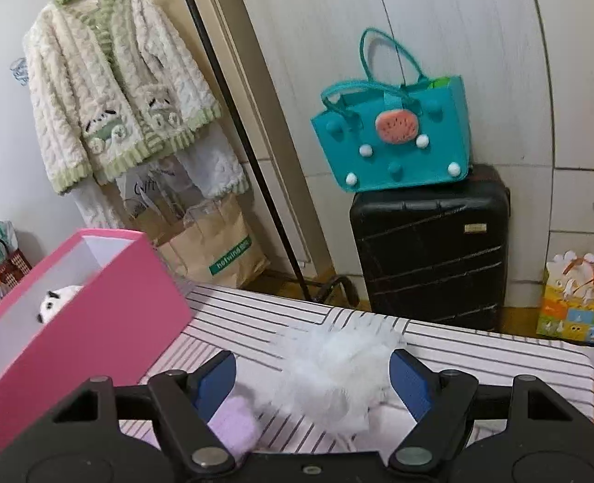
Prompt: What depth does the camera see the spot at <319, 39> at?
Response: ~76.2 centimetres

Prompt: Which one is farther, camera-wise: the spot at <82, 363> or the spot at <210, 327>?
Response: the spot at <210, 327>

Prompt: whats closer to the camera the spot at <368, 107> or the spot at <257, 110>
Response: the spot at <368, 107>

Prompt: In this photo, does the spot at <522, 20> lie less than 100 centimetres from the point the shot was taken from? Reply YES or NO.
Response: YES

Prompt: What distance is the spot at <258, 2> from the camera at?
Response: ~75.6 centimetres

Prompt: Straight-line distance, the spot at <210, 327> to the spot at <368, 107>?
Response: ~52.4 centimetres

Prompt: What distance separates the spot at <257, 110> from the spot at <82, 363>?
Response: ~101.9 centimetres

